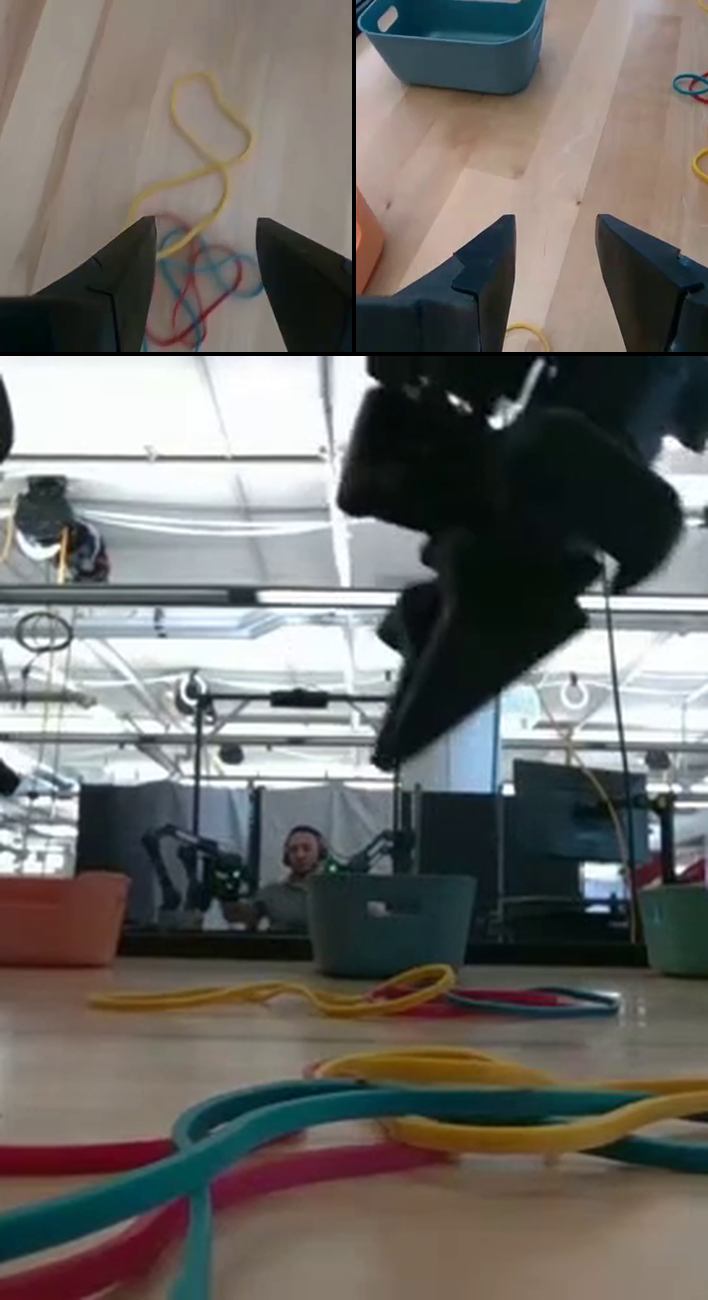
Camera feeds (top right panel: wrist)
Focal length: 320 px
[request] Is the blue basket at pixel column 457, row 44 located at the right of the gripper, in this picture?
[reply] No
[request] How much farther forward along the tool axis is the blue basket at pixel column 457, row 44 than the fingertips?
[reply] 0.165m forward.
